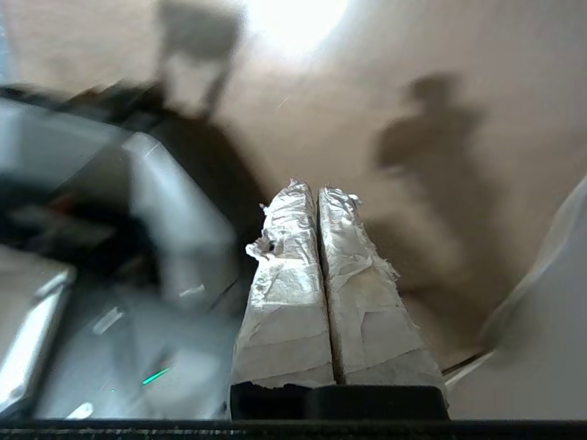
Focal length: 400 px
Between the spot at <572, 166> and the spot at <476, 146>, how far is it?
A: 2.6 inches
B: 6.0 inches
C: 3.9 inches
B

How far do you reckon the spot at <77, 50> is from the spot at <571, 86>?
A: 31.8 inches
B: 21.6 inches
A

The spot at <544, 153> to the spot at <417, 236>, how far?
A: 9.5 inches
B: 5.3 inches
A

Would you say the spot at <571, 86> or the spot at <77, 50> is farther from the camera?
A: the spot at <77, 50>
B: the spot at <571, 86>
A

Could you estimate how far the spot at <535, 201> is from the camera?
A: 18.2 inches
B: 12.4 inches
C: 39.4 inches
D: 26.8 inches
D

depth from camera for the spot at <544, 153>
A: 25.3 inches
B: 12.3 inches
A

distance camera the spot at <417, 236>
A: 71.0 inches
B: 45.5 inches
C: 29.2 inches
C

